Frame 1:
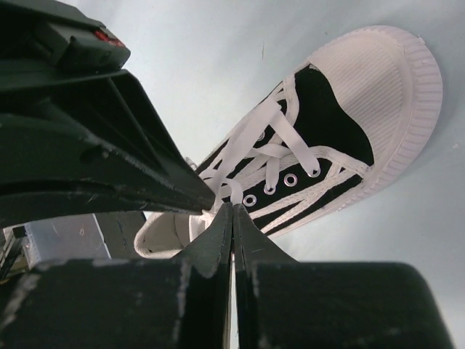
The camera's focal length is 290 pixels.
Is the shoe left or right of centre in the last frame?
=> right
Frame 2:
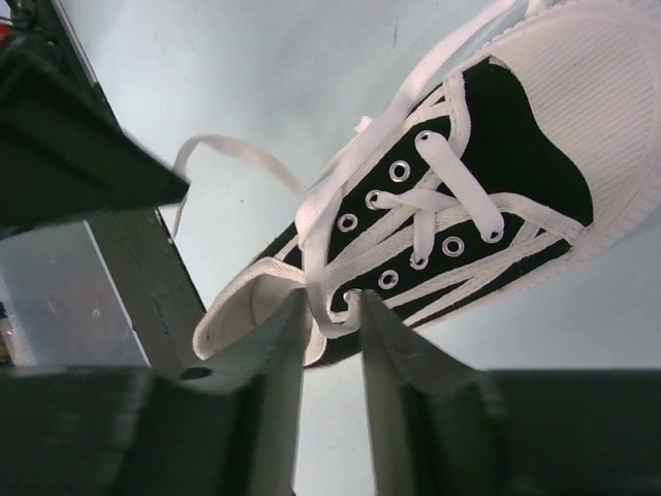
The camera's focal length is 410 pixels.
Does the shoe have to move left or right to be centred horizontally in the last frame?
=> left
